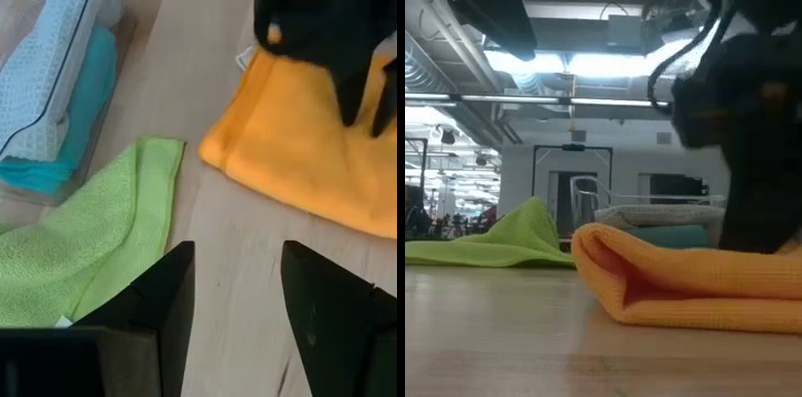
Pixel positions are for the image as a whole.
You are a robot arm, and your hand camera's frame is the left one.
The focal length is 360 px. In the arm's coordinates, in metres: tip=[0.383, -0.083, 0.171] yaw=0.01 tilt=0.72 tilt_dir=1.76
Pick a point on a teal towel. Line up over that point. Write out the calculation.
Teal towel: at (86, 99)
Where the gripper would land: (254, 307)
Error right in the picture ≈ -0.136 m
Error up in the picture ≈ 0.173 m
Picture right, in the arm's axes = (cos(yaw), sin(yaw)) = (cos(0.01), sin(0.01)) = (1.000, 0.010)
Picture up, in the arm's axes = (-sin(yaw), cos(yaw)) = (-0.010, 1.000)
Move = error right × picture right + error up × picture up = -0.136 × (1.000, 0.010) + 0.173 × (-0.010, 1.000) = (-0.138, 0.172) m
Target = tip + move = (0.383, -0.083) + (-0.138, 0.172) = (0.245, 0.089) m
Distance to move = √((-0.138)² + 0.172²) = 0.221 m
Lined up to begin with (within 0.02 m)? 0.221 ≥ 0.02, so no
